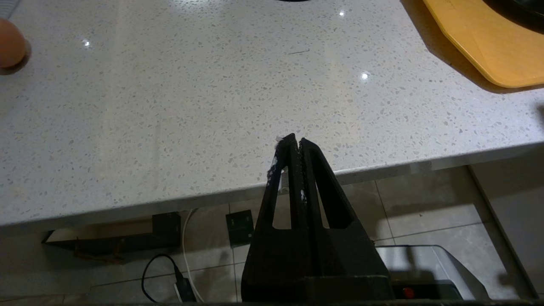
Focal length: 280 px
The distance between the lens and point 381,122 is 0.270 meters.
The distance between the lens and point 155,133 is 0.270 meters.
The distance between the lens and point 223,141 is 0.264 meters.
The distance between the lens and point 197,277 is 0.996 meters.
